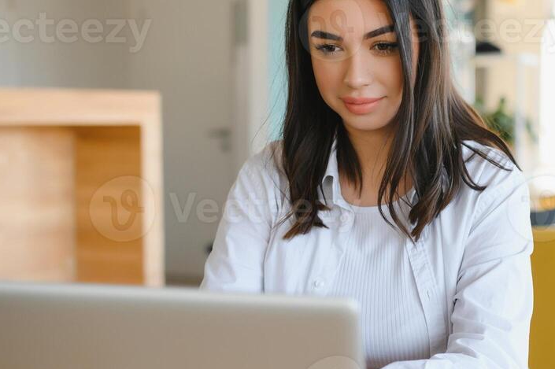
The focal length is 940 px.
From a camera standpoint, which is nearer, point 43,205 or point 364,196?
point 364,196

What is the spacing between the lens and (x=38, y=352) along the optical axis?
89 centimetres

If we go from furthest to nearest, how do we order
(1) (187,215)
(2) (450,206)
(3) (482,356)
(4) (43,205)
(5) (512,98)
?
(5) (512,98)
(1) (187,215)
(4) (43,205)
(2) (450,206)
(3) (482,356)

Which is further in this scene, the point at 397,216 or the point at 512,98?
the point at 512,98

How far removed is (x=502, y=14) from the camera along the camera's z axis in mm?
10090

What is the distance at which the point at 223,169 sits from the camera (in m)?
7.07

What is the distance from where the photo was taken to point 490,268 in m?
1.47

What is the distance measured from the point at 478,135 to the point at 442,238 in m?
0.24

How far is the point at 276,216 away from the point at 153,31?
5886 millimetres

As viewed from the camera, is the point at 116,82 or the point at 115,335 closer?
the point at 115,335

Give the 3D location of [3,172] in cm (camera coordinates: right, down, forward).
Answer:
(-109, -4, 393)

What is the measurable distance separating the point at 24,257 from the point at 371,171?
2728mm

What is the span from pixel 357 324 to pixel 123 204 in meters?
3.44

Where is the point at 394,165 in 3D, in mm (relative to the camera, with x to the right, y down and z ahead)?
(198, -32, 1581)

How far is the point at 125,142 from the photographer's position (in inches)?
164

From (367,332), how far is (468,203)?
27 cm

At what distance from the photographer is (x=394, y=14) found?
1.51 m

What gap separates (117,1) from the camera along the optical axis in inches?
296

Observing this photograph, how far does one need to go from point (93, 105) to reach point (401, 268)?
2.52 meters

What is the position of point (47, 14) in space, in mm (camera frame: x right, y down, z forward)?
(-1630, -1211, 7022)

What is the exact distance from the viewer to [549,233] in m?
2.50

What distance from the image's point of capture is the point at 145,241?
163 inches

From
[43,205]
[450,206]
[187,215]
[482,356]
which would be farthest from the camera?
[187,215]
